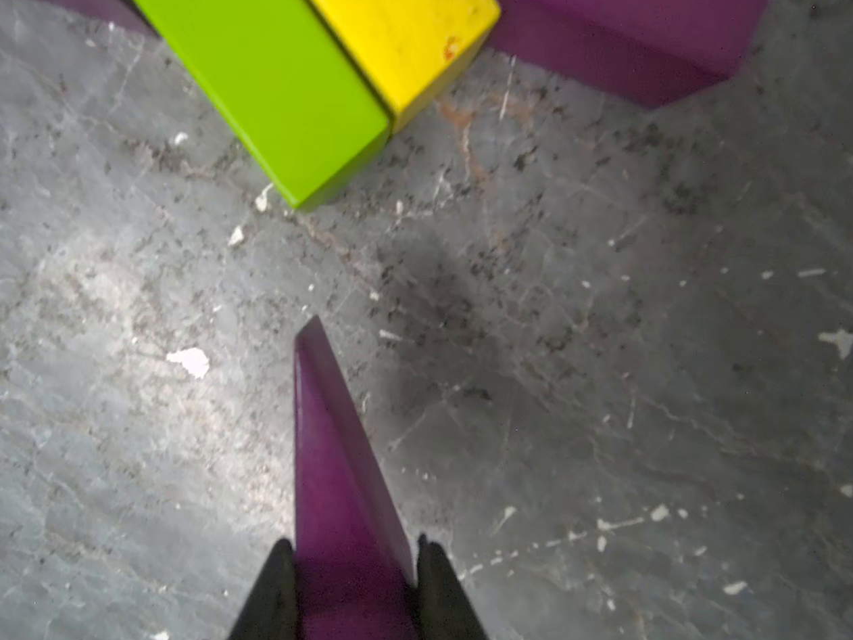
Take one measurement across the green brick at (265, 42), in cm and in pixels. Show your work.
Real span ≈ 2.8 cm
Endpoints: (204, 89), (312, 8)
Apparent span = √((312 − 204)² + (89 − 8)²) = 135 px
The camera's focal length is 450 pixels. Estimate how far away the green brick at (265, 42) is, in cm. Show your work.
Depth = focal length × real span ÷ apparent span = 450 × 2.8 ÷ 135 = 9.3 cm
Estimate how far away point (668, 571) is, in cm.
14.8
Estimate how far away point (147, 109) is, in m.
0.13
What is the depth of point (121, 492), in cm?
14.4
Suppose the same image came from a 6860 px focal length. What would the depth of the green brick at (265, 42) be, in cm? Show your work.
Depth = focal length × real span ÷ apparent span = 6860 × 2.8 ÷ 135 = 142.3 cm
